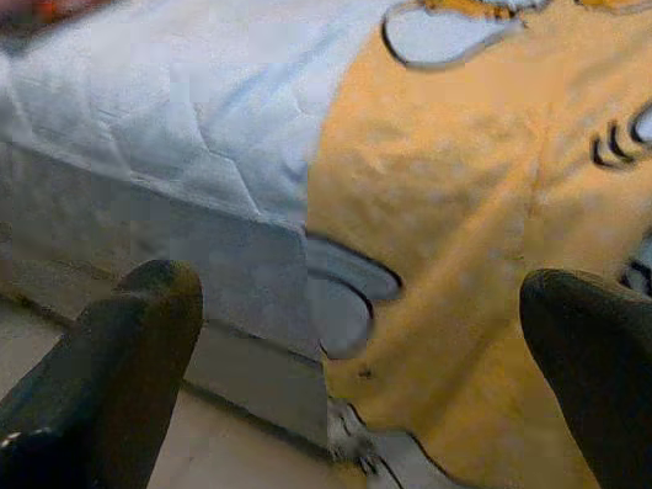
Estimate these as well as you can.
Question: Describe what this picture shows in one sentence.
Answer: Two dark gripper fingers reach toward the side of a white quilted mattress partly covered by a yellow-orange cloth with a white and black cartoon-like print.

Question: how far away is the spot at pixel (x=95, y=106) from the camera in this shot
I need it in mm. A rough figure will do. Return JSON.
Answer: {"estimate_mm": 522}

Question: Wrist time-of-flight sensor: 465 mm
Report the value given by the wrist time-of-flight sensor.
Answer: 465 mm

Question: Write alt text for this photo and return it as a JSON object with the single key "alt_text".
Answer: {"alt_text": "Dark gripper fingers in front of a white quilted mattress with a yellow-orange printed cloth draped over its side"}

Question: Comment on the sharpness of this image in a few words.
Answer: Somewhat soft and blurry.

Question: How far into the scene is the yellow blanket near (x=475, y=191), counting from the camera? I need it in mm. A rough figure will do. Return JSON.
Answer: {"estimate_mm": 316}

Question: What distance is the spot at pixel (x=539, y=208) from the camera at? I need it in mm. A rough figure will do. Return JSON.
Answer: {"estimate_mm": 299}

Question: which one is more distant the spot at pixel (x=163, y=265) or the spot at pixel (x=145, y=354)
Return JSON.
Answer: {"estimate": "spot at pixel (x=163, y=265)"}

